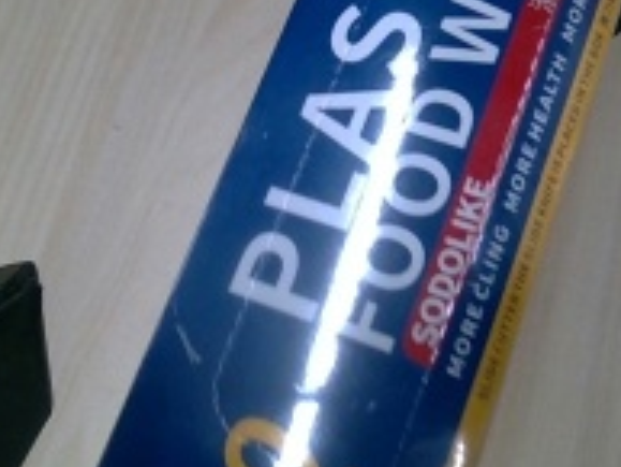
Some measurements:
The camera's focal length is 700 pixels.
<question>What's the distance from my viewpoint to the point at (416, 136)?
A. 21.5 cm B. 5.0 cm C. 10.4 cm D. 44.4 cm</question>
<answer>C</answer>
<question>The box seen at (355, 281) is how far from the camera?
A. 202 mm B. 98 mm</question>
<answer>B</answer>
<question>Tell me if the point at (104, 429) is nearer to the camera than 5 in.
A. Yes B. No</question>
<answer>B</answer>
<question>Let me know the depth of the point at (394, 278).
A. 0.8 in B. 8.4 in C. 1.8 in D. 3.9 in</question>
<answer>D</answer>
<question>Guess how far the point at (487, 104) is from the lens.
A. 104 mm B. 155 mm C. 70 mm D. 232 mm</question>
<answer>A</answer>
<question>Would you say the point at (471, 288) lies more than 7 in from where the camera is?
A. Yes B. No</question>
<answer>B</answer>
